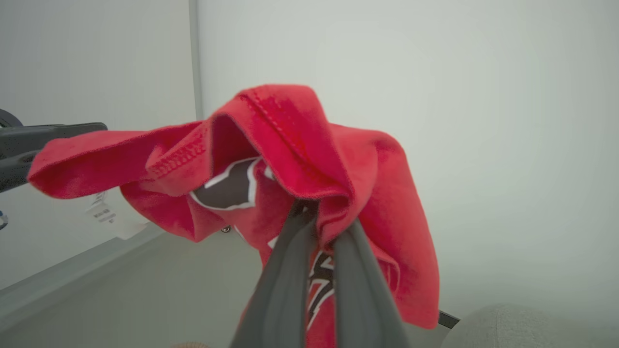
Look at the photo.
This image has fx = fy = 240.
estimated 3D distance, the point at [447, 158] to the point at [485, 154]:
73mm
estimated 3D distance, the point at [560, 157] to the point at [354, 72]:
464mm
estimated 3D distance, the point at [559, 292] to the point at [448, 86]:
510mm
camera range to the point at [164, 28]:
649mm
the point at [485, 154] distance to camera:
510mm
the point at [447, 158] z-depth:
542mm
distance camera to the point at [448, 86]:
509mm
